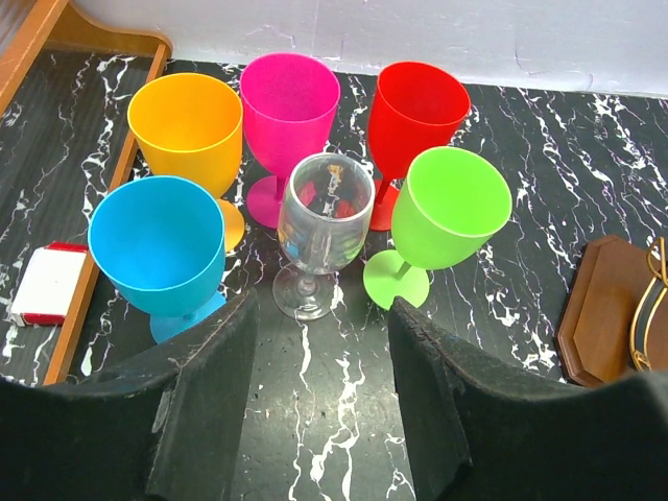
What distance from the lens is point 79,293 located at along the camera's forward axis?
1.199 feet

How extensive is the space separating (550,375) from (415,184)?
260 mm

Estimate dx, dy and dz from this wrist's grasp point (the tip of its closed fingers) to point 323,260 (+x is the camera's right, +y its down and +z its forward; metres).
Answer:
(-0.001, -0.014, 0.144)

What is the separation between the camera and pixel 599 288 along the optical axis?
0.465 meters

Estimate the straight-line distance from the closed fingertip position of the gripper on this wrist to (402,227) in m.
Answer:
0.189

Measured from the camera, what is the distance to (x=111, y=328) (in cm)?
38.3

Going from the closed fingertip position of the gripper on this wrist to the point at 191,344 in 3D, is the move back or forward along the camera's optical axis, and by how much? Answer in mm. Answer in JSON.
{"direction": "back", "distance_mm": 55}

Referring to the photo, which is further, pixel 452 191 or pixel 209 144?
pixel 209 144

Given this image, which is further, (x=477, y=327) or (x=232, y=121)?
(x=477, y=327)

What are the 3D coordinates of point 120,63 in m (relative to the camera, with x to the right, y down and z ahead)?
(-0.277, -0.256, 0.545)

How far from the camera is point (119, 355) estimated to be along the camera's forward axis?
14.66 inches

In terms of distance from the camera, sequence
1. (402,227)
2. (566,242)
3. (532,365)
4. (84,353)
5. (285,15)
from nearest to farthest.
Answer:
(402,227) → (84,353) → (532,365) → (566,242) → (285,15)

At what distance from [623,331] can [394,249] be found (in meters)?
0.266

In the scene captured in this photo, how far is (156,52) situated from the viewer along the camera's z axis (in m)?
0.552

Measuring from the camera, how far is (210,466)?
3.63 inches

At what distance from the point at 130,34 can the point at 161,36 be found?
0.125 ft

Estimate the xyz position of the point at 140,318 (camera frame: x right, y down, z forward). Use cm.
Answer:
(-17.9, 6.3, 39.1)

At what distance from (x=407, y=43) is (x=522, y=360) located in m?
0.458

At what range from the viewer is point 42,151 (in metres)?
0.462

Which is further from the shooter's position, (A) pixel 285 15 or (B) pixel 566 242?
(A) pixel 285 15

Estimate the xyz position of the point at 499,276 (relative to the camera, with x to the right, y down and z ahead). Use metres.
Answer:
(0.200, 0.026, 0.473)

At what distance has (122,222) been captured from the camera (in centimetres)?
28.2

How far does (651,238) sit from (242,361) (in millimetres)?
617

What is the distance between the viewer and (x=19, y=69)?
1.041 ft

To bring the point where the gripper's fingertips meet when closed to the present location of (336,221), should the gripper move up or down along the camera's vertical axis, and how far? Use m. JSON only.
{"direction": "up", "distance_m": 0.039}

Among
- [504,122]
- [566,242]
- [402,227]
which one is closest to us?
[402,227]

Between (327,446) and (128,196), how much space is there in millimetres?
263
